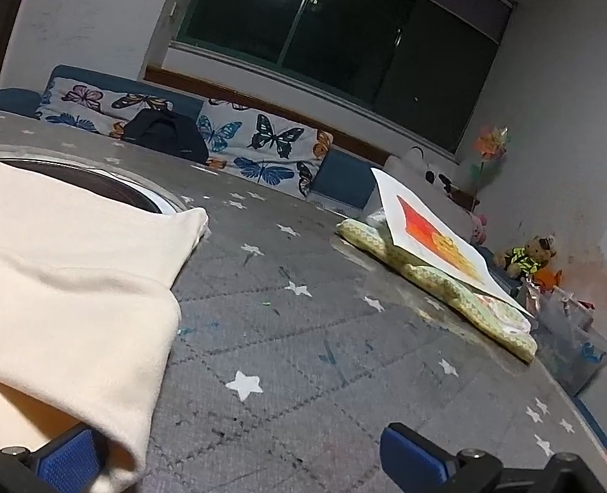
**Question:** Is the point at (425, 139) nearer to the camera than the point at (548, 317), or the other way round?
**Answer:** point at (548, 317)

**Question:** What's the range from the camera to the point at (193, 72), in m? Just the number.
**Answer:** 2.38

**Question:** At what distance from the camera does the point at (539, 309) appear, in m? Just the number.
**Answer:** 1.46

